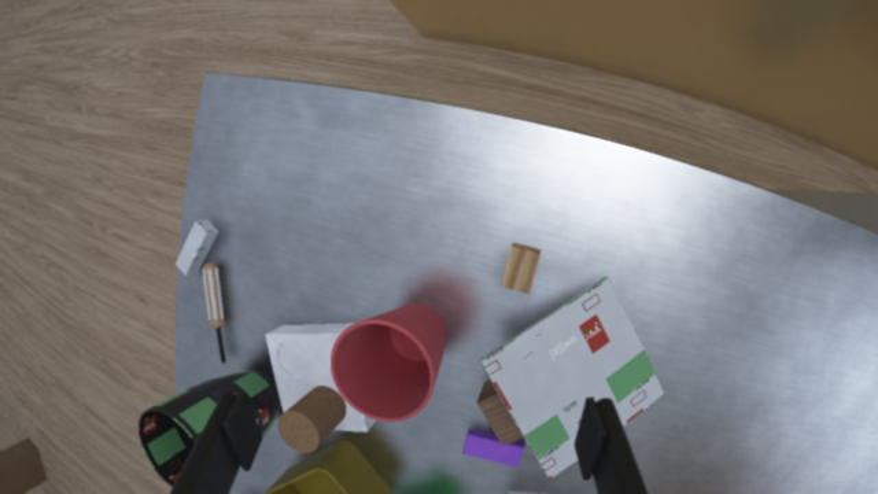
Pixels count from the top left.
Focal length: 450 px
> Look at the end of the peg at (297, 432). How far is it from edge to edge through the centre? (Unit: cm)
4.0 centimetres
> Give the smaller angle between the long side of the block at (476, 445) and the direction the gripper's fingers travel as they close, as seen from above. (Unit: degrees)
10°
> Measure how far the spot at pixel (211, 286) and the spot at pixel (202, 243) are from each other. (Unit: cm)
4.4 centimetres
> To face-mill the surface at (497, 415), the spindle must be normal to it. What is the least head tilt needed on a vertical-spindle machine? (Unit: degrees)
0°
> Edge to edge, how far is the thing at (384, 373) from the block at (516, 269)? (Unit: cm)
5.9 centimetres
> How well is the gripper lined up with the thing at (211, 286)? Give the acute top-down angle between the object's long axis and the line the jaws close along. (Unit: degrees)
88°
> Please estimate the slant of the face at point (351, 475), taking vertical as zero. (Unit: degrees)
0°
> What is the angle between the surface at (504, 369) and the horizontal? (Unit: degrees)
26°
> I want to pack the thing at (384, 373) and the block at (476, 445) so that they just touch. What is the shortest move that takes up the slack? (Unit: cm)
7.1 centimetres
